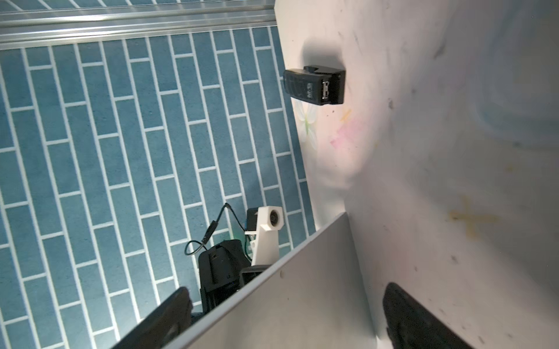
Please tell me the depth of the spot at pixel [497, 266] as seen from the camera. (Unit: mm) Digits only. 98
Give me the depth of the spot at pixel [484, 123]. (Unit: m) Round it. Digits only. 0.09
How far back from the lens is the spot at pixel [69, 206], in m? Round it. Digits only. 0.36
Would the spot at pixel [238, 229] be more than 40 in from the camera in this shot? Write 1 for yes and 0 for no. 0
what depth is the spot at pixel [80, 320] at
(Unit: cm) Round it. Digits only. 37
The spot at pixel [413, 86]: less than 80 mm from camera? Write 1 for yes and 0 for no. 0
